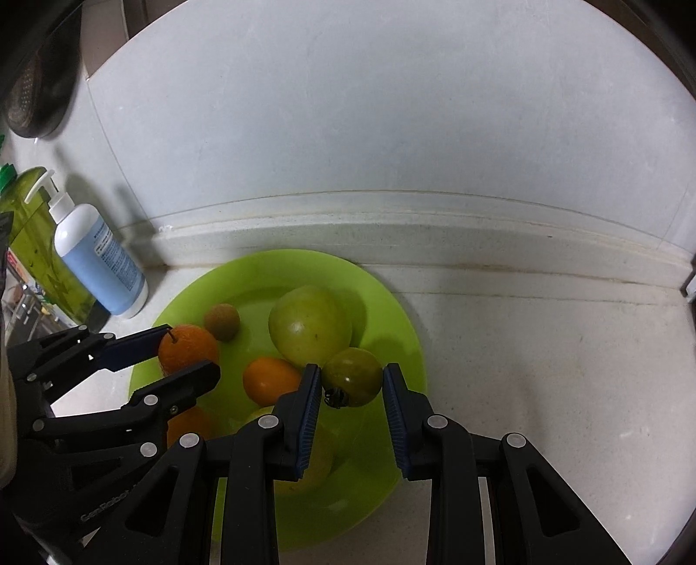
Q1. Which object lies further away from the lens, the tiled wall near (370, 109) or the speckled white counter near (544, 348)?
A1. the speckled white counter

Q2. How far off is the surface at (529, 402) from whoever took this picture? Roughly is fine. Spell it out.
A2. fourteen centimetres

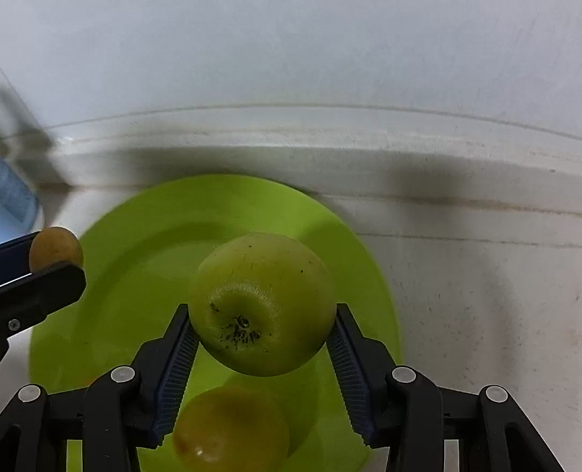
Q3. Which object lies further away from the lens, the surface at (345, 74) or the yellowish fruit near (231, 435)?
A3. the surface at (345, 74)

Q4. How far off is the green apple near (262, 301) from whoever took this picture? Roughly is fine. Spell it out.
A4. nine centimetres

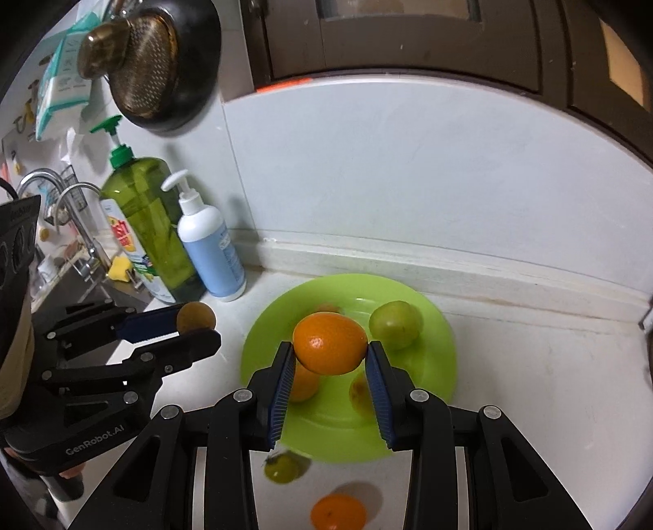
Q5. Which object lies further away from the lens, the small green fruit near (282, 467) or the surface at (205, 310)?
A5. the small green fruit near (282, 467)

Q6. How far off is the green plate near (441, 367) from whoever took this picture? Roughly is fine. Spell it out.
A6. twenty-two centimetres

